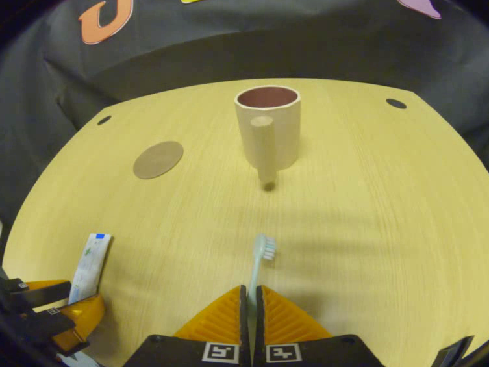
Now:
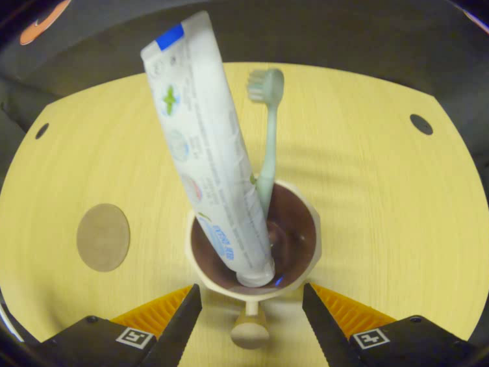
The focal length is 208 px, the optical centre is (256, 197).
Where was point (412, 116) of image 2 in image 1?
[388, 99]
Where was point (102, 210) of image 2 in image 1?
[163, 144]
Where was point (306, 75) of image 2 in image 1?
[307, 83]
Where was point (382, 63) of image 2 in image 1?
[360, 69]
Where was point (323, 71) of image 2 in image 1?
[320, 81]
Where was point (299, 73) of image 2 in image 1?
[303, 83]
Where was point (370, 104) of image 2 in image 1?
[353, 94]
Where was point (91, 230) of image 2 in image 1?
[150, 154]
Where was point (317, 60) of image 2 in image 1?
[315, 74]
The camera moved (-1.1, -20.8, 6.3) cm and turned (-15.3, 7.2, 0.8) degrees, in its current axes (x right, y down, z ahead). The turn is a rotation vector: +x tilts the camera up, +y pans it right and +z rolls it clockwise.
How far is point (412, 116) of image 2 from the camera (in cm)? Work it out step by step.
Same point in image 1: (388, 99)
Lens distortion: too large to triangulate
Depth by eye ≈ 27.5 cm
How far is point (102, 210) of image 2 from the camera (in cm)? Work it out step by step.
Same point in image 1: (163, 144)
Lens distortion: too large to triangulate
Depth by eye ≈ 21.3 cm
